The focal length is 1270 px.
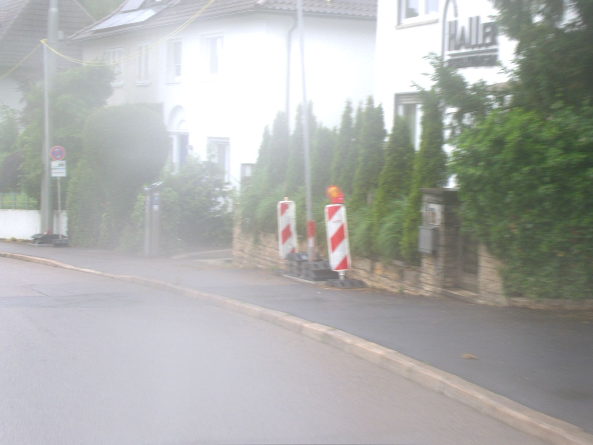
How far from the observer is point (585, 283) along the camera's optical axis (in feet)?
47.3

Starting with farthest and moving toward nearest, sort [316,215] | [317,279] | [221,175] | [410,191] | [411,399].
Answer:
[221,175]
[316,215]
[317,279]
[410,191]
[411,399]

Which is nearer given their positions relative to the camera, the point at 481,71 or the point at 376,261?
the point at 376,261

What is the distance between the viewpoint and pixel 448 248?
16.8 m

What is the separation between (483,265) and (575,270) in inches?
85.3

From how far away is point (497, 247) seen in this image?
15.3m

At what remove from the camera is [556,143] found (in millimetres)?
15204

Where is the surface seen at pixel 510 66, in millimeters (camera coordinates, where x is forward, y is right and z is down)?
(21511, 3630, -2623)

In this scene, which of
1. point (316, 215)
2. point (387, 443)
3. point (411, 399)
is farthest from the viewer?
point (316, 215)

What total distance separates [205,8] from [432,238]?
2297cm

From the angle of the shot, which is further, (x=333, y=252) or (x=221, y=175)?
(x=221, y=175)

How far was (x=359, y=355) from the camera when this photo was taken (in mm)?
12656

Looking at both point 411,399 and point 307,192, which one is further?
point 307,192

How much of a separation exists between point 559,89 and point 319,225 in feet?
22.4

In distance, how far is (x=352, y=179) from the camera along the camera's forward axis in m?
21.0

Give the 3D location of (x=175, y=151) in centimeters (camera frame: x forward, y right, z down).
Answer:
(3273, -311, -181)

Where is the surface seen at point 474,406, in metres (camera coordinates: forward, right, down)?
(9.44, 1.32, 1.36)

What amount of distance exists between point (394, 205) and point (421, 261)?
4.78 ft

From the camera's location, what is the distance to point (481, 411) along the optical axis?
9206mm

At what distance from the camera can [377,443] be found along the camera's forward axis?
28.5 feet

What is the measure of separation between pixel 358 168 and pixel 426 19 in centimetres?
671

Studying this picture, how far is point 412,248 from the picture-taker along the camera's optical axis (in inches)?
714

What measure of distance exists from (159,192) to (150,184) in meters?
0.42
